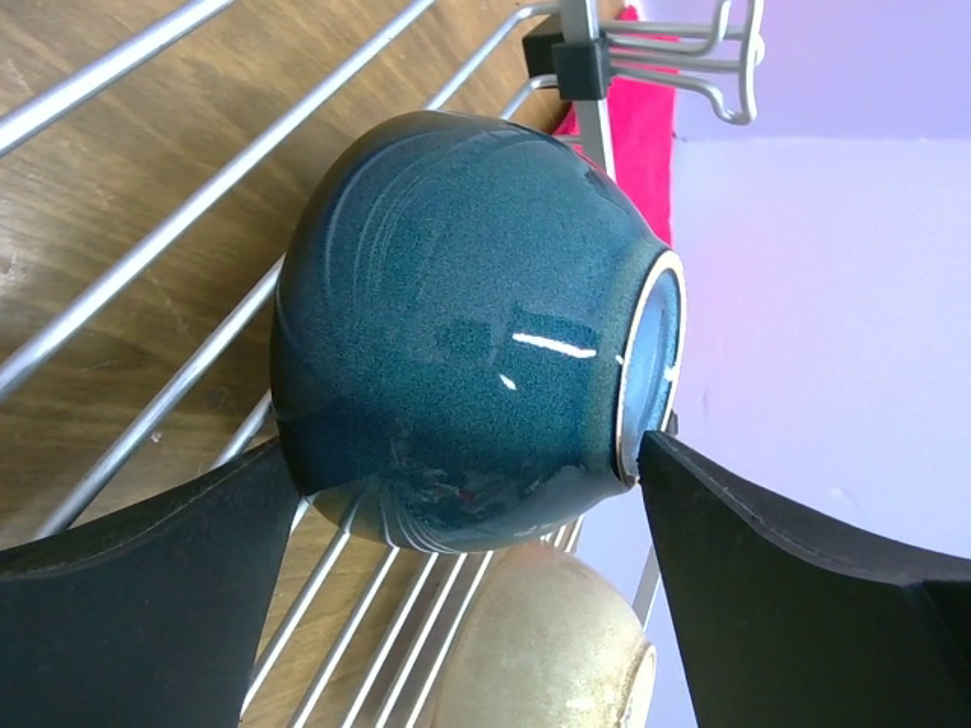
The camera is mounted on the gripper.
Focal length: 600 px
So to get the beige bowl located at x=551, y=652 to the dark teal glazed ceramic bowl located at x=480, y=322, are we moving it closer to the camera or farther from the camera?
(A) closer
(B) farther
=> (A)
For lining up with the beige bowl located at x=551, y=652, which lateral direction is correct for the gripper?
(A) left
(B) right
=> (B)
With the beige bowl located at x=551, y=652 as the reference, is the dark teal glazed ceramic bowl located at x=480, y=322 down or up on screen?
(A) up
(B) down
=> (A)
